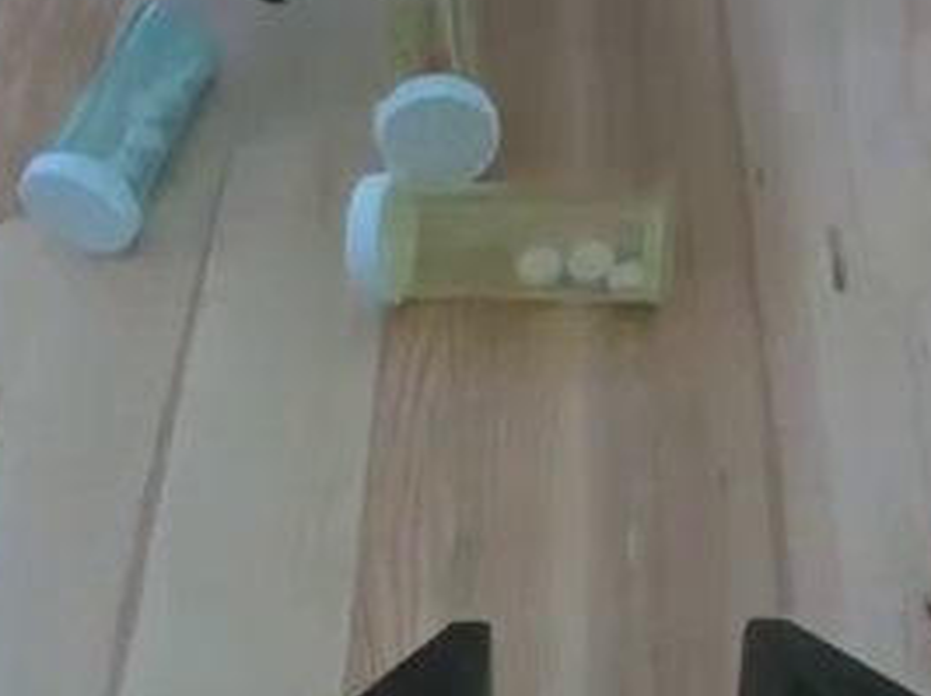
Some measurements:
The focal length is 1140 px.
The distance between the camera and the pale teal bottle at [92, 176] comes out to 24.9 cm.
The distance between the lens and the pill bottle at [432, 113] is 23.8 cm.
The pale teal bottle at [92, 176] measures 2.3 cm across.
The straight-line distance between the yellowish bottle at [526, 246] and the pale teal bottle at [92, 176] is 9.7 cm.
